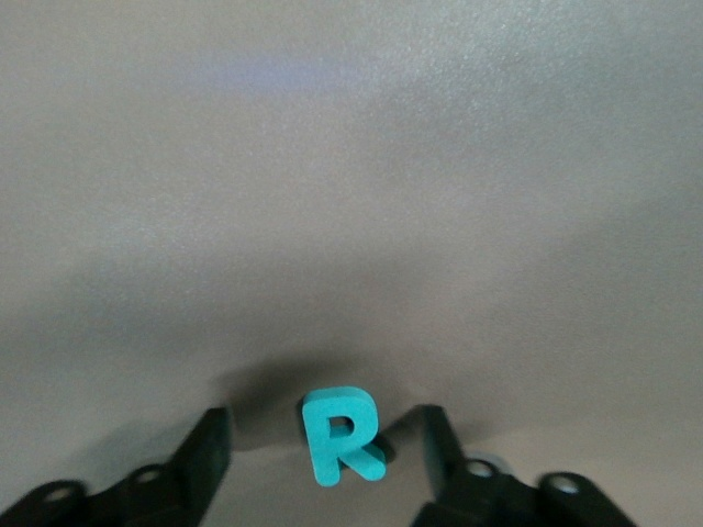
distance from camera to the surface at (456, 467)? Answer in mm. 114 mm or so.
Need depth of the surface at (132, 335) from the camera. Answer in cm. Somewhere near 15.1 cm.
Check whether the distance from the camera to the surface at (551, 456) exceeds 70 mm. Yes.
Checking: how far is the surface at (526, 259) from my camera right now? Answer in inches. The depth is 5.6 in.
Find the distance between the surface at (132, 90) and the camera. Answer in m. Roughly 0.134 m.
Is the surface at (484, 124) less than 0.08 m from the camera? No.
